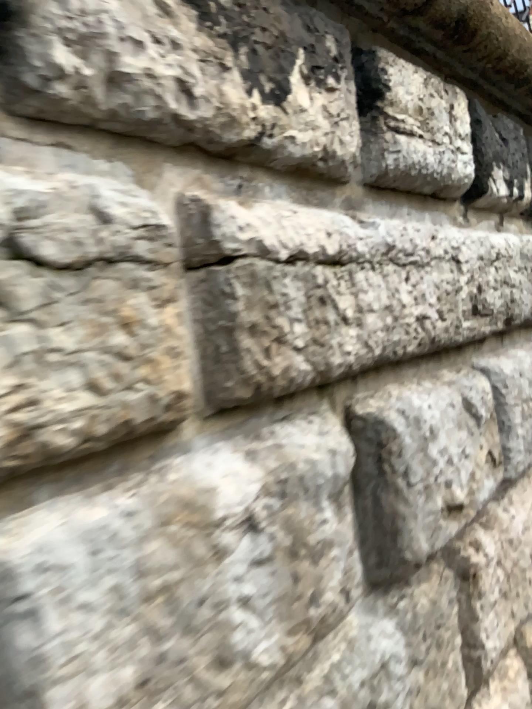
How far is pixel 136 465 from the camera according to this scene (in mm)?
848

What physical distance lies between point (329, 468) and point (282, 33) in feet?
2.68

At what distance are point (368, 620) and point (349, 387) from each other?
479 mm

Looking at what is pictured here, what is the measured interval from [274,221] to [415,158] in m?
0.62

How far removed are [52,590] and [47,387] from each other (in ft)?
0.75

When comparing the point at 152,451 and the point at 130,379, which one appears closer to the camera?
the point at 130,379

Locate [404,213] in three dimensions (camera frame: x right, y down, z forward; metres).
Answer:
(0.37, -0.35, 1.58)

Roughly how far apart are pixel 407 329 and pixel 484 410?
0.47m

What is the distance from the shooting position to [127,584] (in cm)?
74

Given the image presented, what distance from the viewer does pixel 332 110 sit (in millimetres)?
1230

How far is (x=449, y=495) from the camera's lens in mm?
1457

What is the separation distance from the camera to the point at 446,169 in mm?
1644

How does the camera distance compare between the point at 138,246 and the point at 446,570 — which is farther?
the point at 446,570

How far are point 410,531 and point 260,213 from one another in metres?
0.77

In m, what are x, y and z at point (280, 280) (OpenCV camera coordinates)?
(0.03, -0.12, 1.04)

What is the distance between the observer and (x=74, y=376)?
71cm

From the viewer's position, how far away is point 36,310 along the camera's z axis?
26.6 inches

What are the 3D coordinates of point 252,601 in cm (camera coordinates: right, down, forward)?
(-2, 39, 91)

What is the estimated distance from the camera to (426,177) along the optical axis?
1.56 m

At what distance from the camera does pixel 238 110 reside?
3.29 ft

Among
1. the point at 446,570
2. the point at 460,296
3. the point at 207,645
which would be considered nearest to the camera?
the point at 207,645

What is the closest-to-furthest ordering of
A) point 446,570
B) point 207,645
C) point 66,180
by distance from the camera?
1. point 66,180
2. point 207,645
3. point 446,570

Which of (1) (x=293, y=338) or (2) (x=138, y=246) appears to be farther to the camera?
(1) (x=293, y=338)
